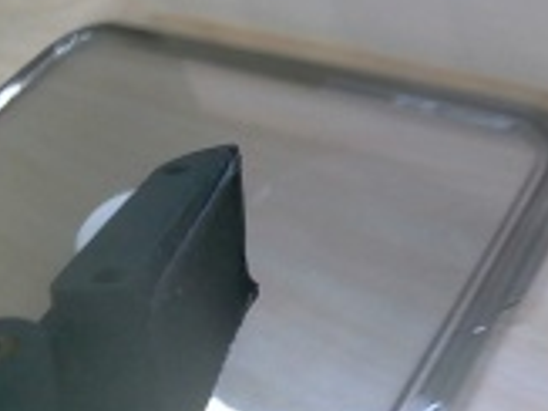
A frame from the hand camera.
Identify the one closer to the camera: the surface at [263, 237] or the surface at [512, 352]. surface at [512, 352]
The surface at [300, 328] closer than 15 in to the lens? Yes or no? Yes.
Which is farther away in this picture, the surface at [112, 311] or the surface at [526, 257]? surface at [526, 257]
